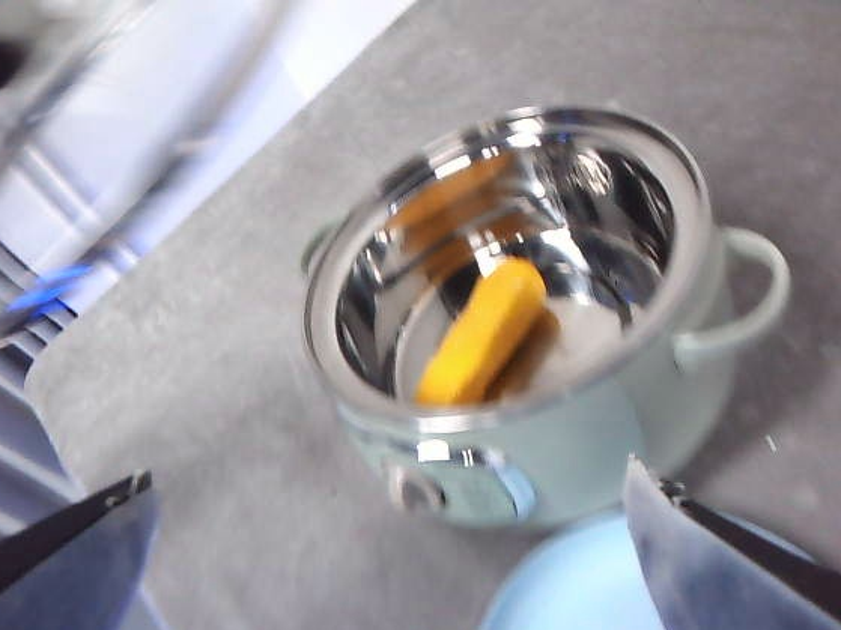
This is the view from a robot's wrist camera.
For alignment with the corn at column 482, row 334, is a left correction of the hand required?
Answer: no
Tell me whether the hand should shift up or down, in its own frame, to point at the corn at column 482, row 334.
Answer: In the gripper frame, the vertical direction toward the corn at column 482, row 334 is down.
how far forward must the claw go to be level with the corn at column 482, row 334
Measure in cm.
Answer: Measured along the approach axis, the fingertips are short of the corn at column 482, row 334 by 27.9 centimetres.
